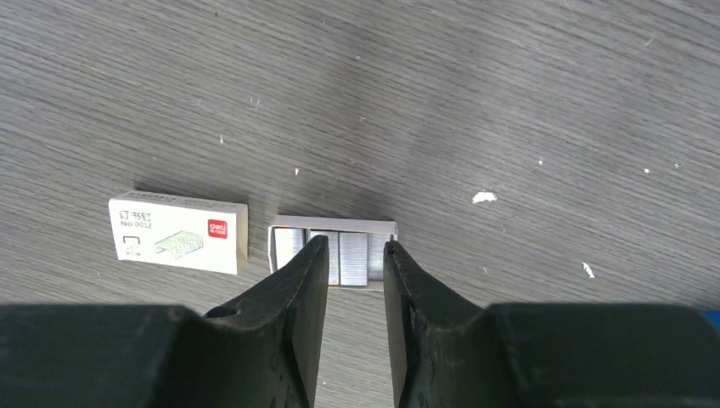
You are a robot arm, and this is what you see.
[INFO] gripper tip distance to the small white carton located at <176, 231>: 0.078 meters.
